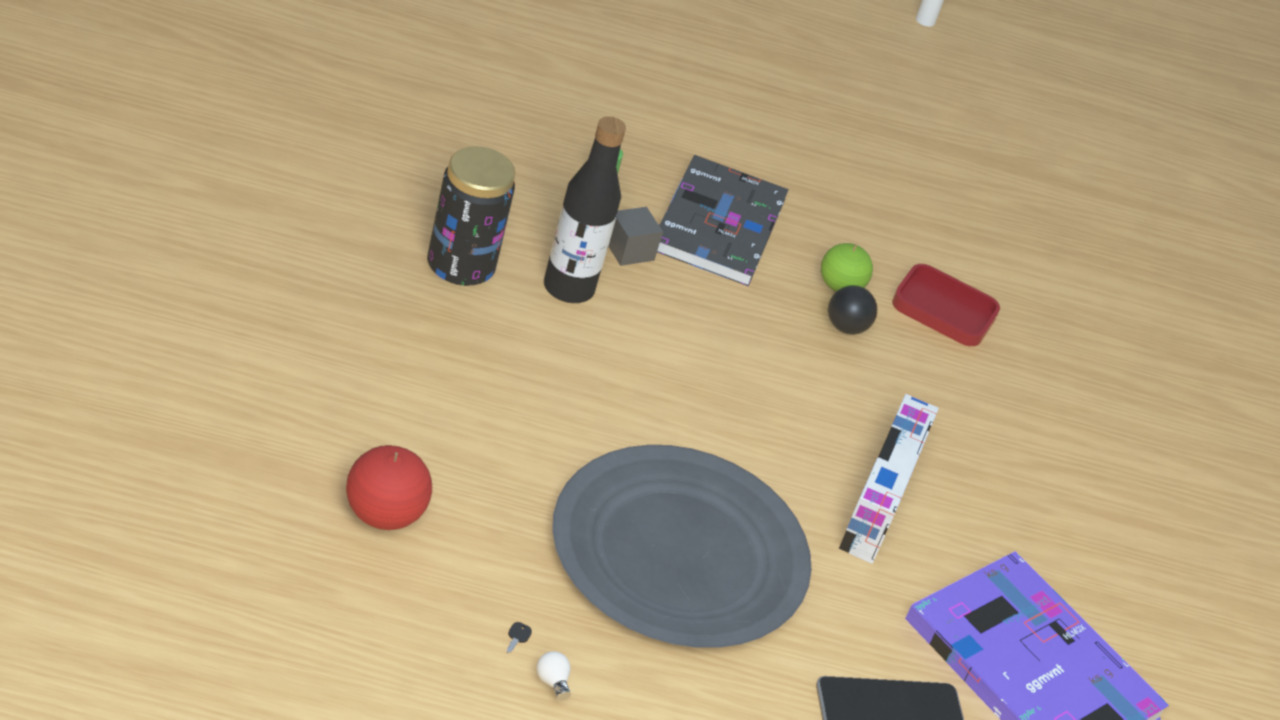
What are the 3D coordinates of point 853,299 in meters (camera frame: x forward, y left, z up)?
(2.502, -0.240, 0.068)

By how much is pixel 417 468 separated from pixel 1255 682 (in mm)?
890

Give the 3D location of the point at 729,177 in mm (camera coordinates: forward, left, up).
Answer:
(2673, -108, 220)

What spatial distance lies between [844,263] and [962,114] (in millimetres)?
452

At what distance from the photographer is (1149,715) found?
7.194ft

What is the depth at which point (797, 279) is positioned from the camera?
2.590 meters

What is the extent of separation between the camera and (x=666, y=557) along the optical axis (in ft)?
7.309

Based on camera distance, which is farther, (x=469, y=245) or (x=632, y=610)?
(x=469, y=245)

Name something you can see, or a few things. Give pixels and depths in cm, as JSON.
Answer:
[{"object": "tray", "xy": [946, 304], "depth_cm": 261.3}, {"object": "key", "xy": [518, 634], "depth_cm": 211.6}]

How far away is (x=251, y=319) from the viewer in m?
2.346

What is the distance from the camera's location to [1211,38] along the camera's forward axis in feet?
10.424

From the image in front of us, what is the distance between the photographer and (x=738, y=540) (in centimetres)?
226.6

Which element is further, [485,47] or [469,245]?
[485,47]

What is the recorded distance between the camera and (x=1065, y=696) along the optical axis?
7.174 ft

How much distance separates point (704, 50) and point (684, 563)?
35.10 inches

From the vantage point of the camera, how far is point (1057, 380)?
256.3 centimetres

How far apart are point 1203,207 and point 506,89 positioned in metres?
0.915

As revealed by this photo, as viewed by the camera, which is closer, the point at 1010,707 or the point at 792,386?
the point at 1010,707
